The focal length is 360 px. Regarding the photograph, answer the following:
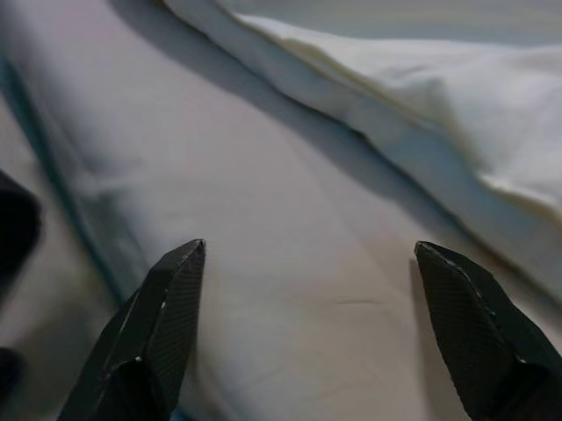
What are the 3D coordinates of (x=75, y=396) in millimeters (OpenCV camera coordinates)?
(-34, 31, 61)

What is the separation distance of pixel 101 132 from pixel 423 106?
0.127m

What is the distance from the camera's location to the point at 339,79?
13.6cm

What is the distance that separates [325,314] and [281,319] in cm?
1.3

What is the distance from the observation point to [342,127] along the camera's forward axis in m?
0.153

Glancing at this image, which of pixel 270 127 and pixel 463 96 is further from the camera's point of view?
pixel 270 127

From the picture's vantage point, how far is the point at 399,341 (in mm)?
102

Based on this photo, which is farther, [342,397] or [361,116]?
[361,116]

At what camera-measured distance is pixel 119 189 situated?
13.7cm

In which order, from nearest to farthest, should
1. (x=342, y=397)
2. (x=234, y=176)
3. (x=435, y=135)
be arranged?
(x=342, y=397)
(x=435, y=135)
(x=234, y=176)

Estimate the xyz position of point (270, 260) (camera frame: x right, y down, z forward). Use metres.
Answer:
(-0.003, 0.016, 0.114)

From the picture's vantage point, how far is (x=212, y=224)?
0.123 metres

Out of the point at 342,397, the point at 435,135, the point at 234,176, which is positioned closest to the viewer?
the point at 342,397

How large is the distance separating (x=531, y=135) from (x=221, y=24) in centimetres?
14.3

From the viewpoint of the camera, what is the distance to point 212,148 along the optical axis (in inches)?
5.68

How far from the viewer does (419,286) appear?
0.112 metres

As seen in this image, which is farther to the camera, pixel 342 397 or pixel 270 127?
pixel 270 127

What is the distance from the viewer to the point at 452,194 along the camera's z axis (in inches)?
4.50

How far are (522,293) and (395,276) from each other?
3.7cm

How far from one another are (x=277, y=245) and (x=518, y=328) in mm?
68

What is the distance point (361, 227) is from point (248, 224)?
3.9 cm

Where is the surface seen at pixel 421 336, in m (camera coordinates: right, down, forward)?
(0.041, 0.035, 0.103)

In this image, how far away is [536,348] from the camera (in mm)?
67
